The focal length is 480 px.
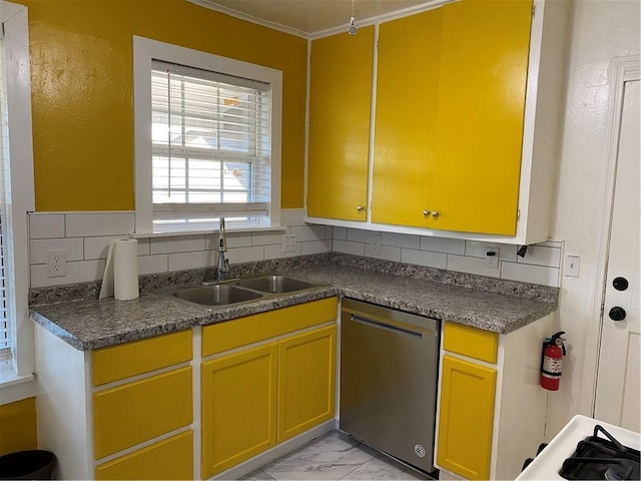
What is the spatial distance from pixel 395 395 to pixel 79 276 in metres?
1.67

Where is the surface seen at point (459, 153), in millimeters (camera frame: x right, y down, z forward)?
(704, -440, 2426)

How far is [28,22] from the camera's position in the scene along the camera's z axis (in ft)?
6.61

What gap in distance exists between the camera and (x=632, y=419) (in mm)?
2268

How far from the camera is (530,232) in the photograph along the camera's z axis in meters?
2.28

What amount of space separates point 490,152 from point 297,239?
142 centimetres

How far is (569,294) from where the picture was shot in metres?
2.41

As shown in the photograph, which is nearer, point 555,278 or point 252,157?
point 555,278

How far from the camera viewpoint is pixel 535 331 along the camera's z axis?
90.9 inches

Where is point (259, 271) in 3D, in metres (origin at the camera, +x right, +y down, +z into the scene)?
(-0.38, 0.19, 3.03)

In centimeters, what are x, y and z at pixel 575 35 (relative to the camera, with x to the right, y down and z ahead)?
(124, -99, 232)

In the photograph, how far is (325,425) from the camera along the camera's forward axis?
2809 millimetres

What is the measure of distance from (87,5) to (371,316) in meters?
2.02

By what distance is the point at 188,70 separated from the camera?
2.58 metres

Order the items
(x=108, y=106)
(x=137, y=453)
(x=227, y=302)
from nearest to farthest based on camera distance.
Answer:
(x=137, y=453)
(x=108, y=106)
(x=227, y=302)

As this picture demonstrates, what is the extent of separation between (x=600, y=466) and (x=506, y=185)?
56.5 inches

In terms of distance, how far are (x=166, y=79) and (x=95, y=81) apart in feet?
1.26

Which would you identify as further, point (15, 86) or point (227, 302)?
point (227, 302)

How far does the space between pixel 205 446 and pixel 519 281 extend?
70.3 inches

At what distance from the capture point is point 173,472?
6.77 feet

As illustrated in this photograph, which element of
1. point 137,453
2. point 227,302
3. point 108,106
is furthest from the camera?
point 227,302

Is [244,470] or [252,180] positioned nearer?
[244,470]

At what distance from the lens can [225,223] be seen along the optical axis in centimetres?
292
